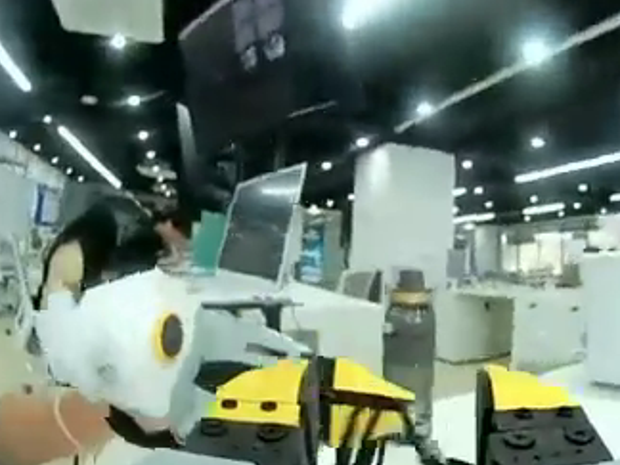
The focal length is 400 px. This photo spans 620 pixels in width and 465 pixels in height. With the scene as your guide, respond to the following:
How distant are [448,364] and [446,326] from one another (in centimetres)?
39.0

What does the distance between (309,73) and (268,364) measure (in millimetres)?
636

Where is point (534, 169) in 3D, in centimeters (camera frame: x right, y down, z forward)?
(319.1, -85.8, 507.3)

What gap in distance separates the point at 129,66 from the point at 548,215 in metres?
5.898

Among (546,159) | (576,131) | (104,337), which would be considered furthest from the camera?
(546,159)

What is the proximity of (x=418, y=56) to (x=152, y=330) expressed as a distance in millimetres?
3823

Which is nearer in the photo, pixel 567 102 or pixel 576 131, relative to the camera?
pixel 567 102

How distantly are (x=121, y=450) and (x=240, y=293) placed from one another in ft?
1.218

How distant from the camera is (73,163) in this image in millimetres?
5961

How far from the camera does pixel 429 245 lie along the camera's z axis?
525.8 centimetres

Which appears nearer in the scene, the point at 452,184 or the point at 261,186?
the point at 261,186

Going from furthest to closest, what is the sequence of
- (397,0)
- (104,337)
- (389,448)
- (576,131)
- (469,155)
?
(469,155) → (576,131) → (397,0) → (389,448) → (104,337)

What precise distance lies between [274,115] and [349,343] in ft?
5.322

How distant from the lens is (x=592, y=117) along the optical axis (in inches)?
149.47

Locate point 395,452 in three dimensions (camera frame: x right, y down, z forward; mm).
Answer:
(96, 300, 479)

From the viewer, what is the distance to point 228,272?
3.051ft

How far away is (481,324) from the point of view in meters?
3.617

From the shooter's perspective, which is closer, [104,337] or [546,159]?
[104,337]

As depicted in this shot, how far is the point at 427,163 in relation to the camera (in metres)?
5.441

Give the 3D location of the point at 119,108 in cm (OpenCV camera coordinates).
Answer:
(-269.4, -155.1, 493.0)

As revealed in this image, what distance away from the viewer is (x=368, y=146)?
554.6 cm

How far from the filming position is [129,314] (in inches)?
7.13

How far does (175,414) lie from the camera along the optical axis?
19.6 centimetres
